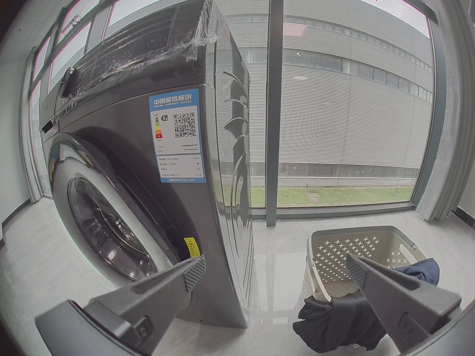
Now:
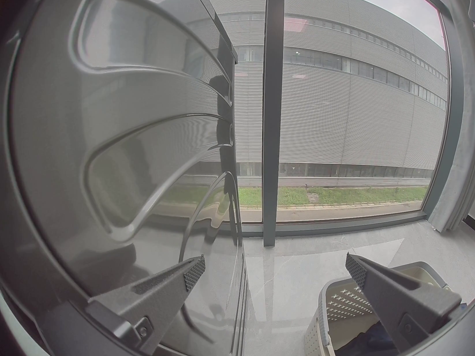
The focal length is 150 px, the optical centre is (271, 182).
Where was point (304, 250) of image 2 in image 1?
[300, 230]
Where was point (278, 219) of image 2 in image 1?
[278, 205]
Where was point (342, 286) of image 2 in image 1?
[325, 237]
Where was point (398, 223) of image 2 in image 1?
[387, 211]
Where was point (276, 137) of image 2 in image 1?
[277, 138]
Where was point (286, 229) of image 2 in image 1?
[285, 213]
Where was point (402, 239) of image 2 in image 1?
[390, 225]
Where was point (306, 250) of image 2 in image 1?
[302, 230]
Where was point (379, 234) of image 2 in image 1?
[368, 220]
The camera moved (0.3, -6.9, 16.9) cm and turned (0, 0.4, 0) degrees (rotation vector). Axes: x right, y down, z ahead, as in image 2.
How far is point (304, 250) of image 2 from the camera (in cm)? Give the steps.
Same point in image 1: (300, 230)
Lens distortion: too large to triangulate
Depth by eye ≈ 80.8 cm
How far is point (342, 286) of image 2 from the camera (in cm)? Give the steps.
Same point in image 1: (325, 237)
Lens distortion: too large to triangulate
Depth by eye ≈ 30.3 cm
